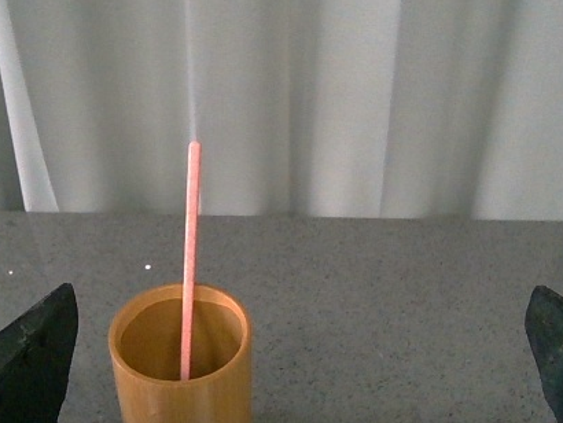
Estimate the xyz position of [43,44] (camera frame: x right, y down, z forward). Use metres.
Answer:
(-0.235, -0.164, 0.515)

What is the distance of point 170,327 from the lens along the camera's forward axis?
0.355 m

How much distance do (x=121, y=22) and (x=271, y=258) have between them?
29.1 centimetres

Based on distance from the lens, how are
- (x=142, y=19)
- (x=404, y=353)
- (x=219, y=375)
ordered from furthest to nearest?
(x=142, y=19)
(x=404, y=353)
(x=219, y=375)

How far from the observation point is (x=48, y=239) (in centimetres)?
59.4

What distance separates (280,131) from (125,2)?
8.26 inches

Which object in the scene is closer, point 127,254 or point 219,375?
point 219,375

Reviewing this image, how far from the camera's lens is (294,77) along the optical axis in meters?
0.577

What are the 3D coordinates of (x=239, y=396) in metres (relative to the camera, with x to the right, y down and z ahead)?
(-0.024, 0.104, 0.314)

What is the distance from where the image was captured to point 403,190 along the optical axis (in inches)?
24.87

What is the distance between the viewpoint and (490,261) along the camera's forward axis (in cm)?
58.4

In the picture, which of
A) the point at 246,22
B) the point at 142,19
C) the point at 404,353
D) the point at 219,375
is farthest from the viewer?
the point at 142,19

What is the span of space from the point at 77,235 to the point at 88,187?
0.062 m

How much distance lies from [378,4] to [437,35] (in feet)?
0.223

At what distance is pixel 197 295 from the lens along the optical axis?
0.343 metres

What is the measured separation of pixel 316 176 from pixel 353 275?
132 millimetres

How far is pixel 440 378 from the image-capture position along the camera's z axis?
1.493ft

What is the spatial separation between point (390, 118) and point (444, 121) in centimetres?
6.4

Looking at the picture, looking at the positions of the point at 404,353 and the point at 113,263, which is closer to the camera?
the point at 404,353

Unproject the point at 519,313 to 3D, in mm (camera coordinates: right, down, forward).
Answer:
(218, 93, 521)

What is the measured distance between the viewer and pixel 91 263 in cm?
56.3

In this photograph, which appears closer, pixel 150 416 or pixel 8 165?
pixel 150 416

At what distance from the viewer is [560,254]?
23.51 inches
